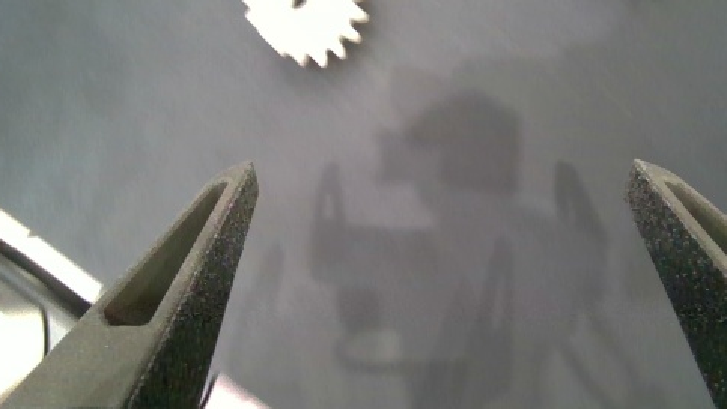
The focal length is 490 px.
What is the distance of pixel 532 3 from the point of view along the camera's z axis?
19.1cm

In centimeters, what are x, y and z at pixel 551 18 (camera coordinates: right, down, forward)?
(7.6, -7.5, 19.1)

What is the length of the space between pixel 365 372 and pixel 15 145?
0.204 metres

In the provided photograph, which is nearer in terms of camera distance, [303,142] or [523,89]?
[523,89]

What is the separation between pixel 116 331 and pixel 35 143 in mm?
214

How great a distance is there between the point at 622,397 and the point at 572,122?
0.127 m

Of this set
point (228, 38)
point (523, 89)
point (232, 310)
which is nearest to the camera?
point (523, 89)

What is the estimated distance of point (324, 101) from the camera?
0.216 m

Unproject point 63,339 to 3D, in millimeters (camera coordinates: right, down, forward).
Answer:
(-46, 21, 78)

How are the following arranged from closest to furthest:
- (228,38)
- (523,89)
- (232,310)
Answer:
(523,89) < (228,38) < (232,310)

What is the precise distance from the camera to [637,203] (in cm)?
11.5

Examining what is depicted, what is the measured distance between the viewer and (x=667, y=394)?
0.209 meters

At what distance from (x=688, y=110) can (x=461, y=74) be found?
0.093 m

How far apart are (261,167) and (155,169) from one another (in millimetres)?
52

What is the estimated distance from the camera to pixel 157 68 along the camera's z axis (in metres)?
0.228

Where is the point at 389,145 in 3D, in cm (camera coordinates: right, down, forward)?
(1.2, -2.6, 21.4)

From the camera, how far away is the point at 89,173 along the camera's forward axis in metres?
0.245

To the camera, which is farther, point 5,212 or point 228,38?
point 5,212

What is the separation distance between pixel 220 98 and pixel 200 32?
0.030m

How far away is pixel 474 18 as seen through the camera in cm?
19.7

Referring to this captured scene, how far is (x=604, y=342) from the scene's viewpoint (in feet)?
0.691

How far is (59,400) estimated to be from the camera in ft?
0.224
